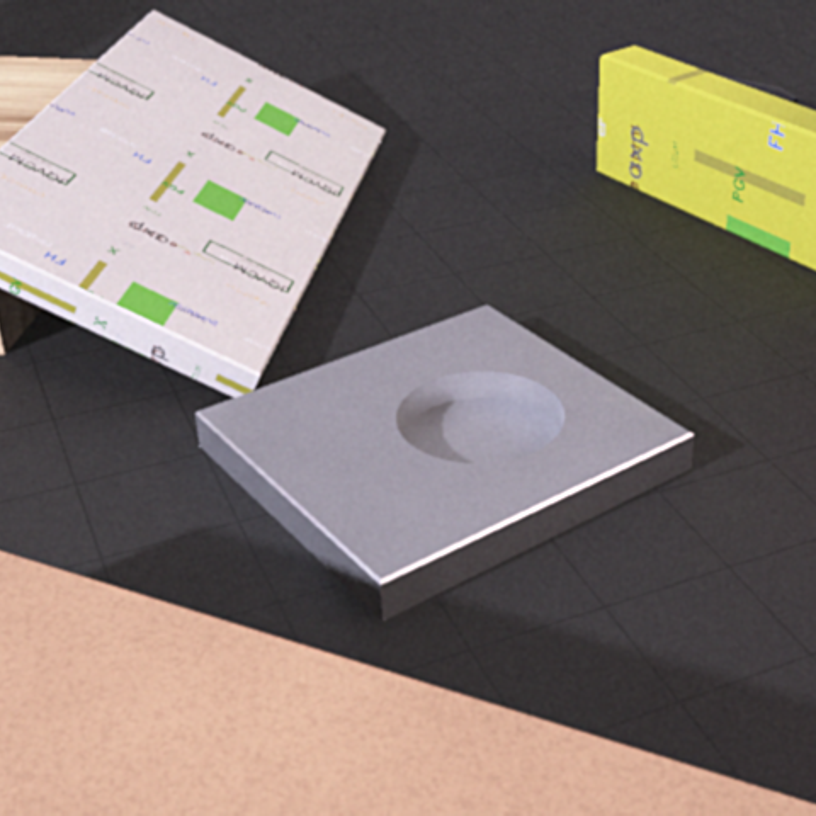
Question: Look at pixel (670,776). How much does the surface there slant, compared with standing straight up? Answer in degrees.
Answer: 90 degrees

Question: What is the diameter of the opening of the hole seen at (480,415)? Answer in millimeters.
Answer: 33 millimetres

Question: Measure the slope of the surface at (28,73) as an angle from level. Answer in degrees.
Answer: 0 degrees

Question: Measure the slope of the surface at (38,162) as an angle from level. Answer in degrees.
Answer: 27 degrees

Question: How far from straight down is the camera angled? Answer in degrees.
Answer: 57 degrees

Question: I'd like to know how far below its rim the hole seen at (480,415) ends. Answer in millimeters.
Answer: 6 millimetres

